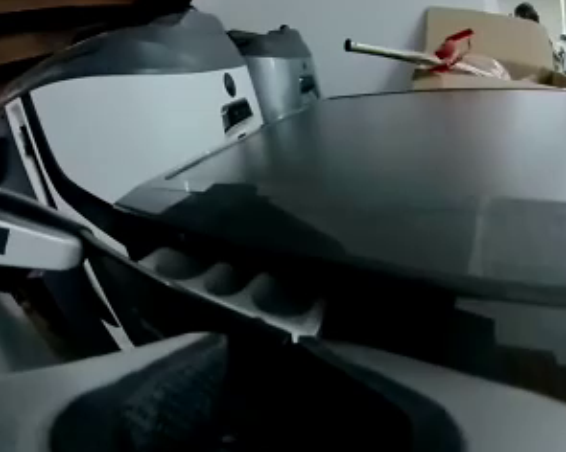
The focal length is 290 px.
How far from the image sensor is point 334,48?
4.389 feet

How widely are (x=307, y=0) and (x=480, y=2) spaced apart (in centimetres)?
84.5

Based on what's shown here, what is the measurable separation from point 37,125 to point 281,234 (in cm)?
56.5

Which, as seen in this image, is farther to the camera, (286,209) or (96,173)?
(96,173)

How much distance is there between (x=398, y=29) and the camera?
1174mm

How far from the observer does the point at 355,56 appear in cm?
132.4

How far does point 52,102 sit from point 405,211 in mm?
557

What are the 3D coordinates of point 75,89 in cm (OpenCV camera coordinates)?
(-33.5, -21.7, 37.0)

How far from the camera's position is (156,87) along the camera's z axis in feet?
1.334

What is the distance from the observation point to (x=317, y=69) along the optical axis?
1.434 meters

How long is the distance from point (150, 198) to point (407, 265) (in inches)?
6.54

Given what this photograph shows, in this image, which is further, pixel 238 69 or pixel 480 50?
pixel 480 50

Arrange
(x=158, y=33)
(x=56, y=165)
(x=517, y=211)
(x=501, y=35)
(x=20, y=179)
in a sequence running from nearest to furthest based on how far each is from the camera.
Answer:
(x=517, y=211), (x=158, y=33), (x=56, y=165), (x=20, y=179), (x=501, y=35)

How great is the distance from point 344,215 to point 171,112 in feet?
1.359

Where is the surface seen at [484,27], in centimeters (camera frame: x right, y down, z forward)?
(89.7, -83.1, 95.3)

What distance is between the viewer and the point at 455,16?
99.9 centimetres

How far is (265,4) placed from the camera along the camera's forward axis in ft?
4.277

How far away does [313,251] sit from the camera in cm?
12.4

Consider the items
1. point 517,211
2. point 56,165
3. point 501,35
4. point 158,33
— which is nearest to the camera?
point 517,211

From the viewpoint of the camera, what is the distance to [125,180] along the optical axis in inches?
17.72

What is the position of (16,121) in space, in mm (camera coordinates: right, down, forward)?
(-534, -198, 421)

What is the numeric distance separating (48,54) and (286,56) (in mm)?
1201

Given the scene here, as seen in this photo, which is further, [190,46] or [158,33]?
[190,46]
